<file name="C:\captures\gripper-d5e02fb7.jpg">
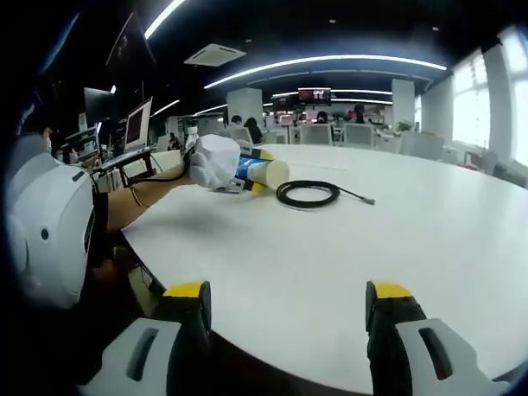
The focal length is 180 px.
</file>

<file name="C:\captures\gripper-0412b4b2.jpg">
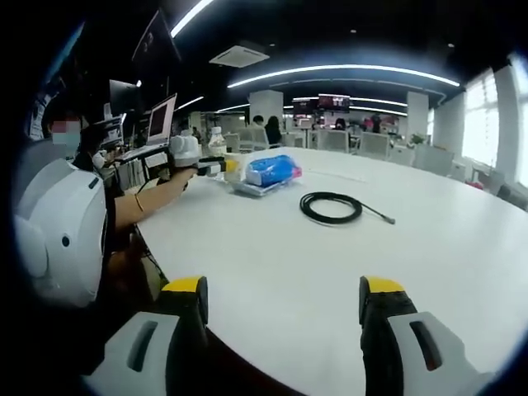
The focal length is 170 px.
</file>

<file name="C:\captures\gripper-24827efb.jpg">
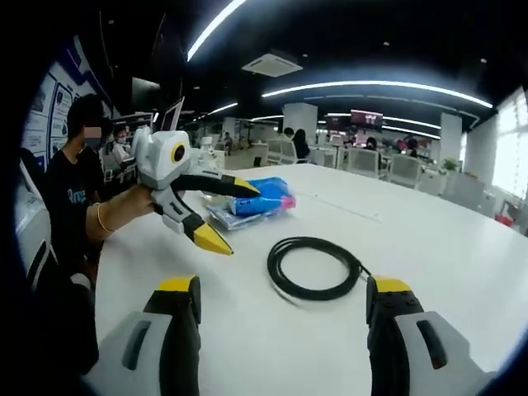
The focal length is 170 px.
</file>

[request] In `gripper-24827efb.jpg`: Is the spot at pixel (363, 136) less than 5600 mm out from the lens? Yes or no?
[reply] Yes
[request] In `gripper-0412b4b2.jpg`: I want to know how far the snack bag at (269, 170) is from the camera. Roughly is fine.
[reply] Roughly 458 mm.
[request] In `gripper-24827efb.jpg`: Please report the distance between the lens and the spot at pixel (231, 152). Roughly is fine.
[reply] Roughly 4944 mm from the viewpoint.
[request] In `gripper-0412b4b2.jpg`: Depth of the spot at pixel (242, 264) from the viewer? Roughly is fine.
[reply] Roughly 222 mm from the viewpoint.
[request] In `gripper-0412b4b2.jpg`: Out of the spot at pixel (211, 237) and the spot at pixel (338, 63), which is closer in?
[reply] Going with the spot at pixel (211, 237).
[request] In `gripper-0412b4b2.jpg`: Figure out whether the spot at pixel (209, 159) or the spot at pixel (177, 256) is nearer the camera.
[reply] The spot at pixel (177, 256) is nearer the lens.
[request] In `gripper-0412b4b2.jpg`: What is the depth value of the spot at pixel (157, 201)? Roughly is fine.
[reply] Roughly 327 mm from the viewpoint.
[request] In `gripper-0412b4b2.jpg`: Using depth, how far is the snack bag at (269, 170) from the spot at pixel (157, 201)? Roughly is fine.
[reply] ~295 mm
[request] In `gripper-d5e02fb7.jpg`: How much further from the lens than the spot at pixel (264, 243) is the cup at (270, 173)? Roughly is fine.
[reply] Roughly 147 mm farther from the camera.
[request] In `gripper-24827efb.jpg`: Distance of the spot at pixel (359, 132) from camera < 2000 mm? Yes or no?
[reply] No
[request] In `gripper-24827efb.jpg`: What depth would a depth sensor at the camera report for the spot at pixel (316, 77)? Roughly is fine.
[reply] Close to 3549 mm.
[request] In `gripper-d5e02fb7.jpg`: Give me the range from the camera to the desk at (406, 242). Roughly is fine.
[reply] 200 mm from the camera.
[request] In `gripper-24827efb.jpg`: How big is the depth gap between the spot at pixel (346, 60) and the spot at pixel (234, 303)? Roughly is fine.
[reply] 2280 mm, approximately.
